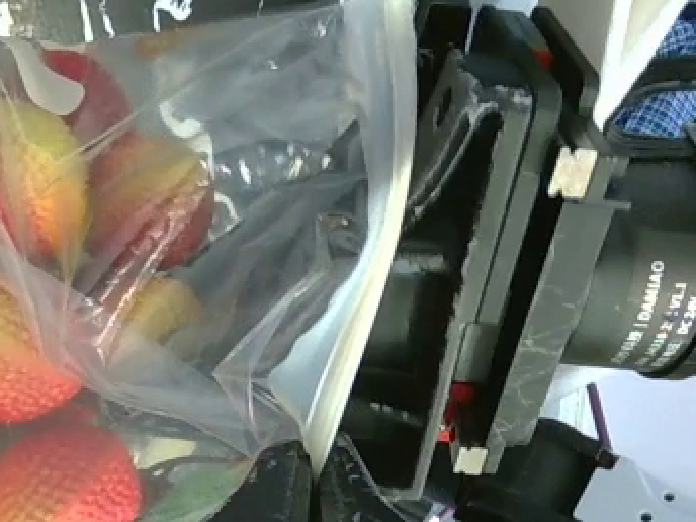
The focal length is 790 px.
In this image, the depth of pixel <7, 191> is roughly 8.4 inches.
The scene depth at pixel <490, 270> is 6.3 inches.
Seen from the camera, pixel <484, 286> lies at a depth of 6.4 inches.
Checking pixel <21, 294> against pixel <452, 361>, the farther from the camera turns out to be pixel <21, 294>.
The camera is separated from pixel <516, 63> by 6.3 inches.
Measured from the camera, pixel <694, 225> is 6.9 inches away.
